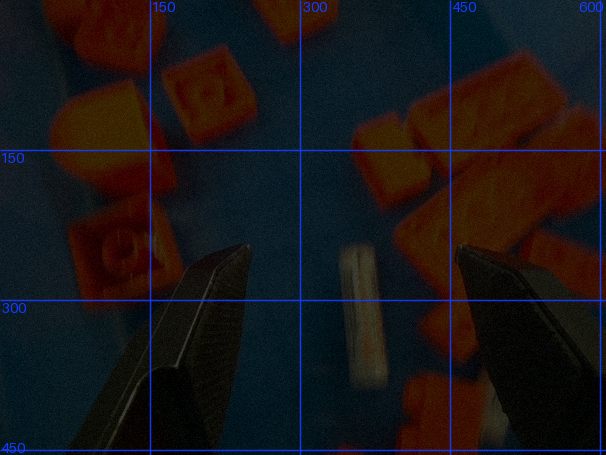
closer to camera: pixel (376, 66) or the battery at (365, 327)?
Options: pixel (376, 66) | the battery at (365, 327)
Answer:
the battery at (365, 327)
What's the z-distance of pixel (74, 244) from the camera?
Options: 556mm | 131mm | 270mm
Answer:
131mm
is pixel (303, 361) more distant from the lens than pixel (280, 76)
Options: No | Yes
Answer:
No
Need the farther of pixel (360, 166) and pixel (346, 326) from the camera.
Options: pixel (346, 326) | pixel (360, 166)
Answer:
pixel (360, 166)
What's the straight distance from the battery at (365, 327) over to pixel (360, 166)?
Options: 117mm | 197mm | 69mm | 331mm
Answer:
69mm
